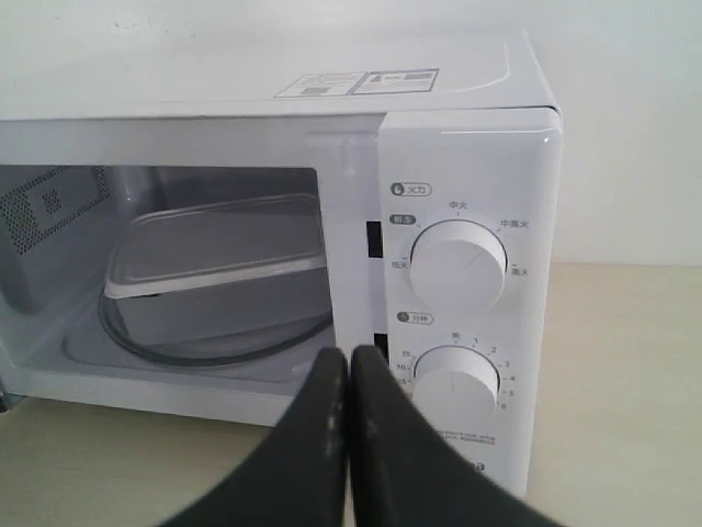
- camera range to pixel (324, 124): 278 millimeters
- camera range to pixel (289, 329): 448 millimeters
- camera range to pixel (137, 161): 311 millimeters
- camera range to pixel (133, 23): 582 millimeters
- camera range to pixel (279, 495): 65 millimeters
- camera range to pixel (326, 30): 540 millimeters
